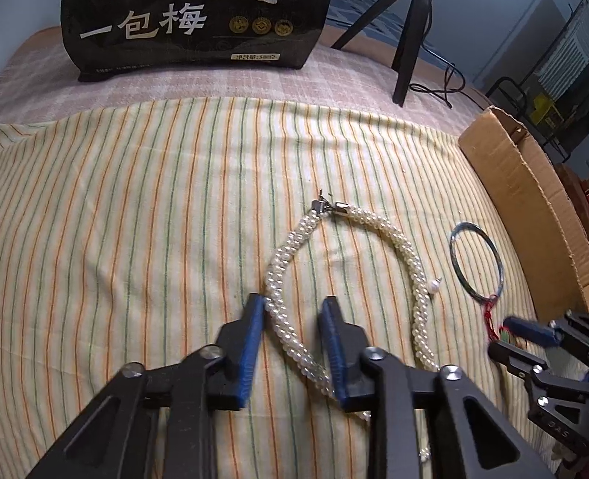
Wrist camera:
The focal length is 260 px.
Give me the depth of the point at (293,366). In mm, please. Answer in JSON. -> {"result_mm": 110}
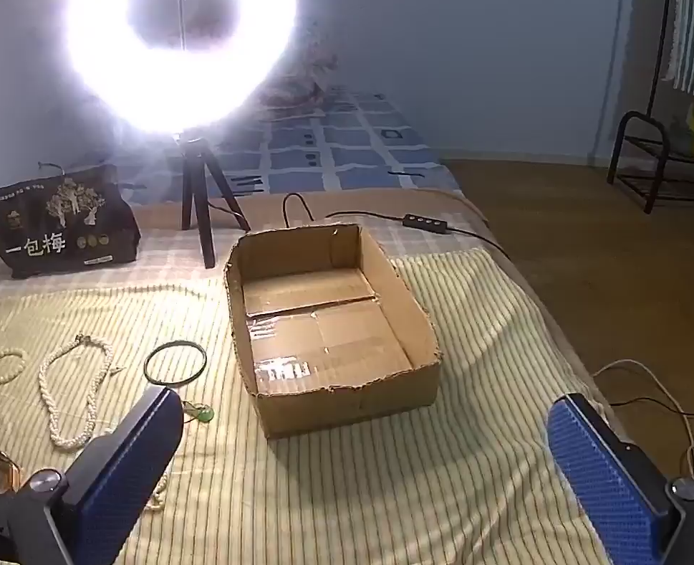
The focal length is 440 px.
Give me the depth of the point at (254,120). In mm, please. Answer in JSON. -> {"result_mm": 1269}
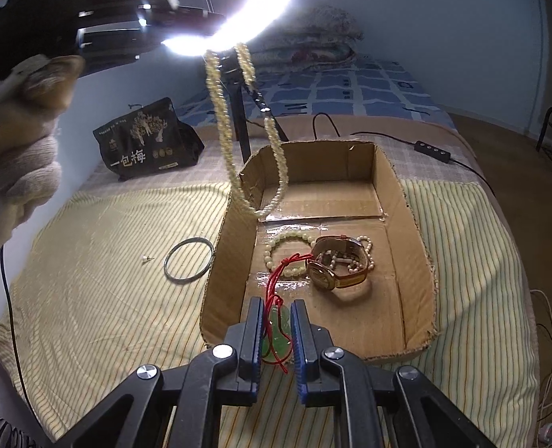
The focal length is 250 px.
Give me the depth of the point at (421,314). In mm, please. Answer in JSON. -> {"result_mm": 158}
